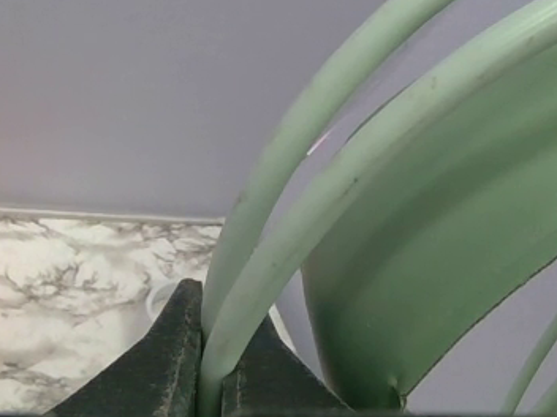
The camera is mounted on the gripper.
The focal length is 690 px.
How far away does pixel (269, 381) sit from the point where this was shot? Roughly 8.9 centimeters.
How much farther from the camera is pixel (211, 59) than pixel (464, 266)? Roughly 67.4 centimeters.
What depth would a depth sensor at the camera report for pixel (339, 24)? Roughly 82.1 centimeters.
